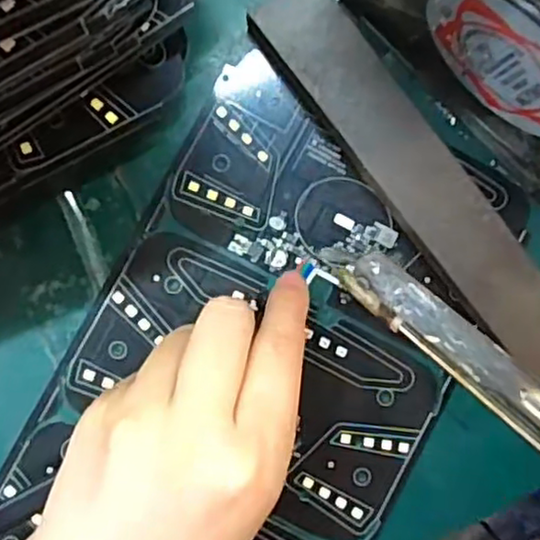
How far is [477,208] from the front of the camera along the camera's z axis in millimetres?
235

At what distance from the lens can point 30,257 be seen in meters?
0.251

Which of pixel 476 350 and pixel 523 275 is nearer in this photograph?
pixel 476 350

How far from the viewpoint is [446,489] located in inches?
10.33

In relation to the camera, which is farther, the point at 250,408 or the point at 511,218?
the point at 511,218

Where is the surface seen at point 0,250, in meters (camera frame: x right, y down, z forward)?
(-0.099, -0.008, 0.250)

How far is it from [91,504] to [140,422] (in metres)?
0.029

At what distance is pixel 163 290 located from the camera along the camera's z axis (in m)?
0.252

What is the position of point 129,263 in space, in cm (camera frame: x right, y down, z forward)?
(-5.2, -0.3, 25.1)

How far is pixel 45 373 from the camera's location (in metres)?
0.253

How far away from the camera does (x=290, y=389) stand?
0.210 metres

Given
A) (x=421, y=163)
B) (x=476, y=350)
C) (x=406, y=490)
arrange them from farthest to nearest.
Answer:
(x=406, y=490)
(x=421, y=163)
(x=476, y=350)

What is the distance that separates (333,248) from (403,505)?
10.4 centimetres

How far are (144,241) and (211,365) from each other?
70 millimetres

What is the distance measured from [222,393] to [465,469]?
0.392 feet

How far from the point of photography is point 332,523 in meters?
0.258

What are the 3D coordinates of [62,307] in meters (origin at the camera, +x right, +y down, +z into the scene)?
(-0.077, 0.013, 0.253)

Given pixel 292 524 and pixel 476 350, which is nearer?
pixel 476 350

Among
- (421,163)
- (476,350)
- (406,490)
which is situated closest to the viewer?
(476,350)

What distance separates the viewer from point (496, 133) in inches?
9.76

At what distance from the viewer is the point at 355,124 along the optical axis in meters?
0.236

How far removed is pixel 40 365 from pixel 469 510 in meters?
0.174

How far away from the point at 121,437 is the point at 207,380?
2.8 centimetres
